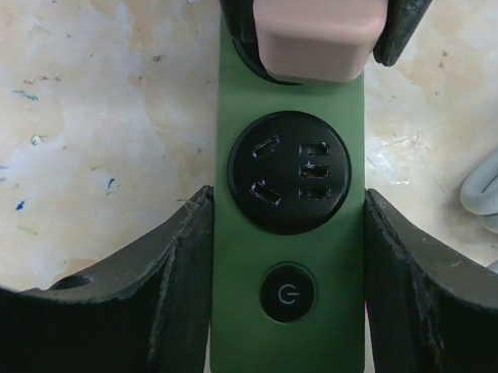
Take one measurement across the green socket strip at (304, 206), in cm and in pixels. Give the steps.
Actual span ≈ 4.4 cm
Endpoints: (214, 206), (362, 206)
Span in the image = 362 - 214 = 148 px
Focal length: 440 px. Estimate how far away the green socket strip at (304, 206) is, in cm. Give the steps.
Distance from the camera = focal length × actual span / span in the image = 440 × 4.4 / 148 = 13.1 cm
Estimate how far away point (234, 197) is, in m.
0.127
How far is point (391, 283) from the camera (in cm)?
9.2
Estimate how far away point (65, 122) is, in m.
0.172
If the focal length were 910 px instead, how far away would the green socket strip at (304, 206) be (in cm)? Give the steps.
Distance from the camera = focal length × actual span / span in the image = 910 × 4.4 / 148 = 27.1 cm
